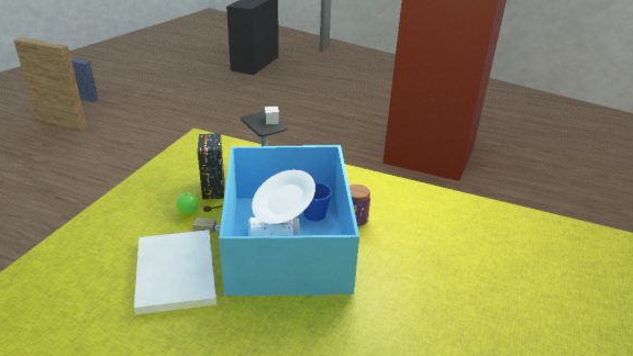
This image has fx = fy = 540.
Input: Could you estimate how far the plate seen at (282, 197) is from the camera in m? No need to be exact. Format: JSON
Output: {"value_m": 1.4}
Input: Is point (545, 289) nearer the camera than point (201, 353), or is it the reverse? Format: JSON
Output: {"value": "point (201, 353)"}
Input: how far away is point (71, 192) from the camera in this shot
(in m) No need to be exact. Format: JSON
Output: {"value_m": 2.7}
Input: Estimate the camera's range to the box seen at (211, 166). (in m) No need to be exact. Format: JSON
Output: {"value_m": 1.5}
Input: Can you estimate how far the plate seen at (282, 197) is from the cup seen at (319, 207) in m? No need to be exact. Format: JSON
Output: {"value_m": 0.1}
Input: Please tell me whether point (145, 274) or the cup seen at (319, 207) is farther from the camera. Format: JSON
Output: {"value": "cup seen at (319, 207)"}
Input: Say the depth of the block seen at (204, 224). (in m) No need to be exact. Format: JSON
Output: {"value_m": 1.4}
